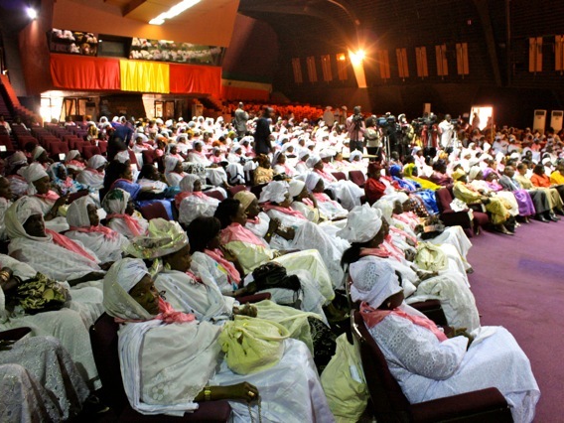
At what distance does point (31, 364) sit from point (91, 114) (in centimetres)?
1853

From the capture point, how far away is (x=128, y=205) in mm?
5066

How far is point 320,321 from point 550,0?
13812 mm

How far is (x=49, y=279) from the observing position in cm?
310

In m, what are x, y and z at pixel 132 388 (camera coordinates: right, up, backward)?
(-0.59, -0.70, -2.05)

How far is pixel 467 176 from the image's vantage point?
8.53 metres

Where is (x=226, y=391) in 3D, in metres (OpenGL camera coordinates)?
(-0.23, -0.75, -2.15)

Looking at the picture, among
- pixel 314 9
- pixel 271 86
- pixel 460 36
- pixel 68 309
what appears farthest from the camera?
pixel 271 86

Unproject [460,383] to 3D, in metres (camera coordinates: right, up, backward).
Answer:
(0.78, -0.75, -2.23)

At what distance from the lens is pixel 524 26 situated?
14.8 m

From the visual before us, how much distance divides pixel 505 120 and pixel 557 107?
173 cm

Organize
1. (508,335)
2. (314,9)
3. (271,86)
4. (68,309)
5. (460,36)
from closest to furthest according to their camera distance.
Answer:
1. (508,335)
2. (68,309)
3. (460,36)
4. (314,9)
5. (271,86)

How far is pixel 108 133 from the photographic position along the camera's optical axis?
13.5 m

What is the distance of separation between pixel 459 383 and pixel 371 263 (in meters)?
0.64

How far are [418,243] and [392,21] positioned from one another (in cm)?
1590

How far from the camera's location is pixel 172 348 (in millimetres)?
2233

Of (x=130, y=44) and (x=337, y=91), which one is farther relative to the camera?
(x=337, y=91)

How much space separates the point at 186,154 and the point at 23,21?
48.6 feet

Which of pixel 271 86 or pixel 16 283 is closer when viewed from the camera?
pixel 16 283

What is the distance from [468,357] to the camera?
2346 mm

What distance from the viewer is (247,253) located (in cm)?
386

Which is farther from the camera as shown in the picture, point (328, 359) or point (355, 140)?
point (355, 140)

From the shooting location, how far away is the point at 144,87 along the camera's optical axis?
19.4 meters
